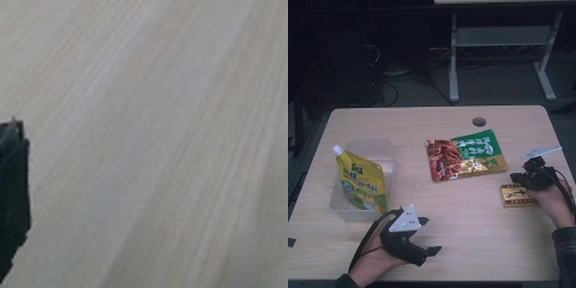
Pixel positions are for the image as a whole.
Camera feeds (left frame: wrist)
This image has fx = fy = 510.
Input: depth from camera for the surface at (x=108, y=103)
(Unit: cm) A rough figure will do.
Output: From where the picture was taken, the surface at (x=108, y=103) is about 17 cm away.
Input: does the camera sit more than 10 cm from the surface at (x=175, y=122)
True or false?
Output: true
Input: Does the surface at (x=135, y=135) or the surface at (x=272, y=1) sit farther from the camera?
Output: Comparing the surface at (x=272, y=1) and the surface at (x=135, y=135), the more distant object is the surface at (x=272, y=1).
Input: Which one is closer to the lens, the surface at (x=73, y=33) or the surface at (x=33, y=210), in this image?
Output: From the camera's viewpoint, the closer of the surface at (x=73, y=33) and the surface at (x=33, y=210) is the surface at (x=33, y=210).
